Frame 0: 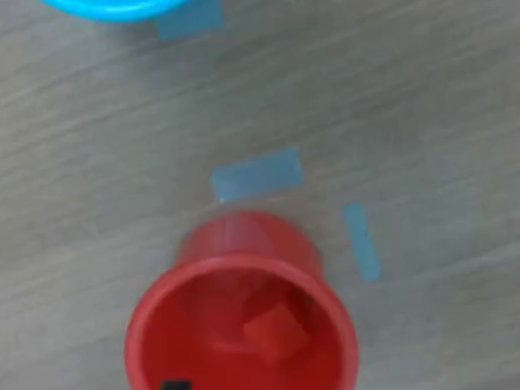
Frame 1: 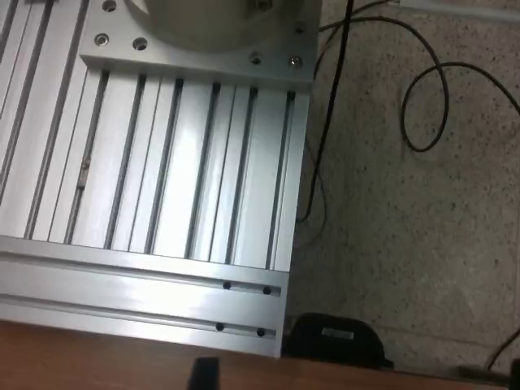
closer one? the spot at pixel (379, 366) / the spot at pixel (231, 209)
Comparing how far the spot at pixel (379, 366) and the spot at pixel (231, 209) are from the camera, the nearer is the spot at pixel (231, 209).
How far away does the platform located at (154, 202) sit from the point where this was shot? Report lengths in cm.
The photo places the platform located at (154, 202) at a depth of 37.8 centimeters.
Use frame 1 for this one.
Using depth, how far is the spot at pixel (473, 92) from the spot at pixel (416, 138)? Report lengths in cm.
The spot at pixel (416, 138) lies at a distance from the spot at pixel (473, 92) of about 18.8 centimeters.
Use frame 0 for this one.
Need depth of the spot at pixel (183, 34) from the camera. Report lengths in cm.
The spot at pixel (183, 34) has a depth from the camera of 28.6 centimeters.
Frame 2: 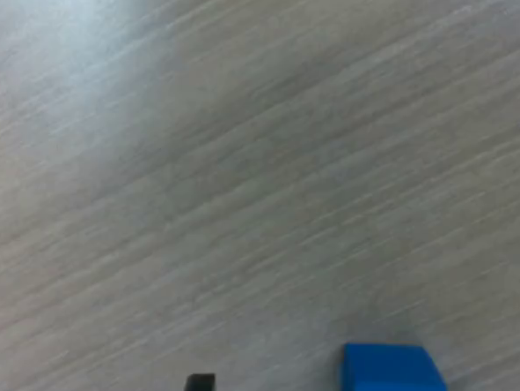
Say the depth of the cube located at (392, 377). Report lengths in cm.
The cube located at (392, 377) is at a depth of 15.4 centimeters.
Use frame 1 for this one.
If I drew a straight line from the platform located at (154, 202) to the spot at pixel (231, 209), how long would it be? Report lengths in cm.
As the crow flies, the platform located at (154, 202) to the spot at pixel (231, 209) is 5.8 centimeters.
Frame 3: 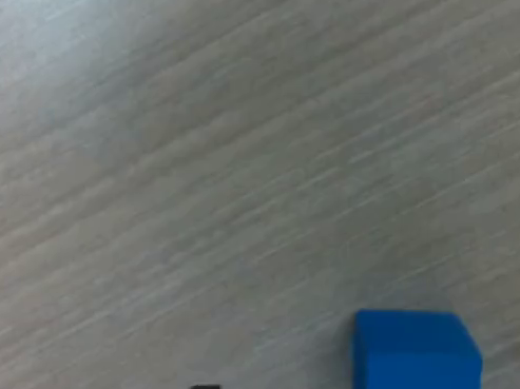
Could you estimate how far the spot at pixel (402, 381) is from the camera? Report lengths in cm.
The distance between the lens and the spot at pixel (402, 381) is 14.5 centimeters.
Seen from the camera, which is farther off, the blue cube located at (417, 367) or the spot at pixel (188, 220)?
Of the blue cube located at (417, 367) and the spot at pixel (188, 220), the one with the larger depth is the spot at pixel (188, 220).
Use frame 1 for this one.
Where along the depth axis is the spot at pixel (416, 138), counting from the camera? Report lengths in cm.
From the lens, the spot at pixel (416, 138) is about 120.0 centimeters away.
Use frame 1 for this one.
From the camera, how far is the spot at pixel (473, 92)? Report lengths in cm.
Relative to the camera, the spot at pixel (473, 92) sits at a depth of 122.7 centimeters.
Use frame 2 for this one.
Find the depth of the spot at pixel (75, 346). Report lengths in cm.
The spot at pixel (75, 346) lies at roughly 18.1 centimeters from the camera.
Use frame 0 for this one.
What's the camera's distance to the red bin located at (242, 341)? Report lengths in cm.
The range from the camera to the red bin located at (242, 341) is 33.1 centimeters.
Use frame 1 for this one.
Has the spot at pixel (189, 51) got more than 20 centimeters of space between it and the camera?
Yes.
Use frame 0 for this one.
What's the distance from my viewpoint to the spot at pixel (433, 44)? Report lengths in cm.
Seen from the camera, the spot at pixel (433, 44) lies at a depth of 28.6 centimeters.
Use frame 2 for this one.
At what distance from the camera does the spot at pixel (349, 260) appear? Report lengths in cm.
From the lens, the spot at pixel (349, 260) is about 17.2 centimeters away.
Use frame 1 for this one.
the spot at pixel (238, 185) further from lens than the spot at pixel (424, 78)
No.
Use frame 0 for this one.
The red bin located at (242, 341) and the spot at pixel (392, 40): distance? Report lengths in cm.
The real-world distance between the red bin located at (242, 341) and the spot at pixel (392, 40) is approximately 16.9 centimeters.
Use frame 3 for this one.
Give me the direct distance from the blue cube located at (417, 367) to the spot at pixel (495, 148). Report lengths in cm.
The distance of the blue cube located at (417, 367) from the spot at pixel (495, 148) is about 5.7 centimeters.
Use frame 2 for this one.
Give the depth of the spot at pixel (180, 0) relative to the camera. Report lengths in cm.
The range from the camera to the spot at pixel (180, 0) is 16.3 centimeters.
